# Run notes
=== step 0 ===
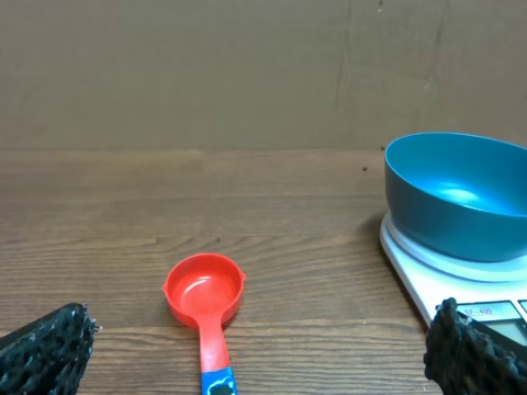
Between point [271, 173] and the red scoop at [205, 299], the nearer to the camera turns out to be the red scoop at [205, 299].
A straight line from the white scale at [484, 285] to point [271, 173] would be 31.3 cm long.
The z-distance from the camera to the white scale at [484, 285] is 30.4 cm.
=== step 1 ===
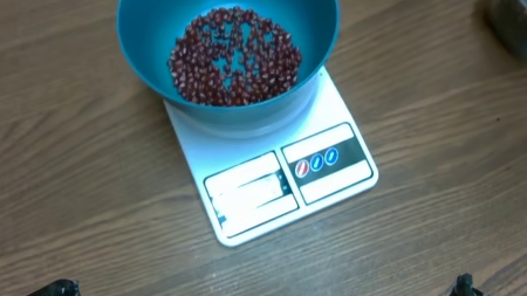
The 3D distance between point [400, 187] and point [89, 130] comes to 29.7 cm.
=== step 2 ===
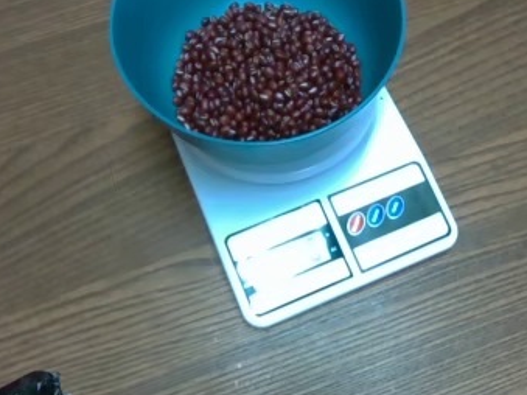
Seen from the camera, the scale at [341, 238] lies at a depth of 32.5 cm.
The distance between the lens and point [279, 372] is 31.4 cm.
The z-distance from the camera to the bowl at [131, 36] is 31.0 cm.
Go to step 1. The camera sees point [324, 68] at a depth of 36.5 cm.
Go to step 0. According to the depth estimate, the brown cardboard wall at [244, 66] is 54.3 cm from the camera.
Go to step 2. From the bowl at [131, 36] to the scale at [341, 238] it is 17.6 cm.
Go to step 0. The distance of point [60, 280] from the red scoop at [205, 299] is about 14.6 cm.
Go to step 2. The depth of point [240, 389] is 31.3 cm.
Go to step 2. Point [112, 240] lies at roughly 35.5 cm from the camera.
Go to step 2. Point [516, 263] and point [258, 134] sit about 19.4 cm from each other.
